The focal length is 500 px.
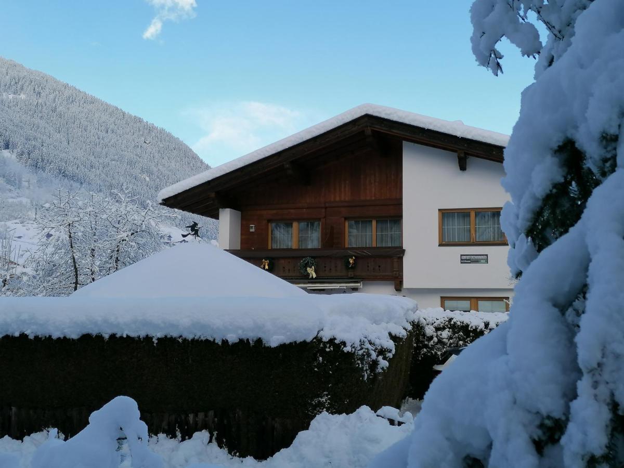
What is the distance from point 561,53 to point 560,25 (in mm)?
125

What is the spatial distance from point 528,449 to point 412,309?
10.1 meters

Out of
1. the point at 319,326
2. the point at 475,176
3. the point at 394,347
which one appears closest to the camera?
the point at 319,326

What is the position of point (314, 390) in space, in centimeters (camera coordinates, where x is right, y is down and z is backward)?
(3, 184, -590)

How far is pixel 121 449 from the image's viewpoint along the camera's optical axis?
2213mm

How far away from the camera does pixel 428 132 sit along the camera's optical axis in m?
14.7

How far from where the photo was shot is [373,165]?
16.4 metres

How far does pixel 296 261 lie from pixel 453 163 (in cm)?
577

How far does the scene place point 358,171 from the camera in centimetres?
1642

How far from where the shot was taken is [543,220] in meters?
1.59

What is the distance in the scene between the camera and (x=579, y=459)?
1.14 metres

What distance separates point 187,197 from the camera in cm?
1681

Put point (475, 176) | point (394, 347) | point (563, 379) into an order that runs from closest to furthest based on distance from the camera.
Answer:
point (563, 379), point (394, 347), point (475, 176)

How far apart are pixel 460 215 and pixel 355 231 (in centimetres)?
329

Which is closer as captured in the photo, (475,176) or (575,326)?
(575,326)

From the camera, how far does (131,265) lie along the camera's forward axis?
27.3 ft

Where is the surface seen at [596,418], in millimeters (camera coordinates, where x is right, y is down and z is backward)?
(634, 411, -1122)

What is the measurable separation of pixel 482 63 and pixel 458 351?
9.37 meters

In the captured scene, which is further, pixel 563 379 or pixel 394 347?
pixel 394 347

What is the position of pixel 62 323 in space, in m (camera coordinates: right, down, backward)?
(-3.10, 1.11, -6.25)

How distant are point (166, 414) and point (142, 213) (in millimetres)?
23948

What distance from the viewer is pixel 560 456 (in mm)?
1223

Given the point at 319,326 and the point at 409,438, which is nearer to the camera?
the point at 409,438
